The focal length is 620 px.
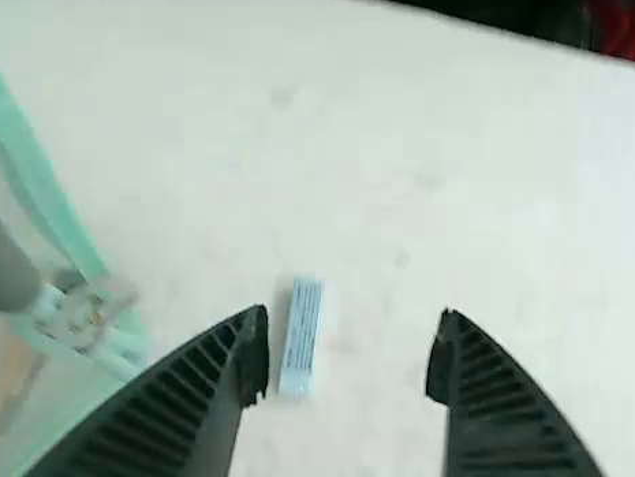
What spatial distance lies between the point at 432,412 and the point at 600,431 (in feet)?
0.29

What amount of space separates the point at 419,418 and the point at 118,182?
8.87 inches

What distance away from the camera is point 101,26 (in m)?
0.43

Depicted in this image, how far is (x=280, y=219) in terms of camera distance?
0.38m

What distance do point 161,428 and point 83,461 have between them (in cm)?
1.3

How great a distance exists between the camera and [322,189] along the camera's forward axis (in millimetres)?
388

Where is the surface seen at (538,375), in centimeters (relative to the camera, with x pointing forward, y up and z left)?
(34.8, -7.4, -12.0)

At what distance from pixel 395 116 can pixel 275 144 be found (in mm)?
84

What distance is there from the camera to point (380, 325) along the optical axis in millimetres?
352

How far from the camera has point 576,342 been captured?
14.14 inches

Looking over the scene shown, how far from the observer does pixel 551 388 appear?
34.5 centimetres

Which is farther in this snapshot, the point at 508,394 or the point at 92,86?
the point at 92,86

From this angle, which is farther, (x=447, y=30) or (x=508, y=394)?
(x=447, y=30)

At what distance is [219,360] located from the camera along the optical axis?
0.395 ft

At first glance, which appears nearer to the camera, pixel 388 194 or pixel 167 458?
pixel 167 458

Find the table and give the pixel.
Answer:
(470, 142)

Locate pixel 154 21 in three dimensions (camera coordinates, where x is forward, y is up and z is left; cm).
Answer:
(43.6, 15.6, 11.7)

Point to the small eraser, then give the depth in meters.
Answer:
(302, 334), 0.336 meters

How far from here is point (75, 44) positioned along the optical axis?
1.393 ft
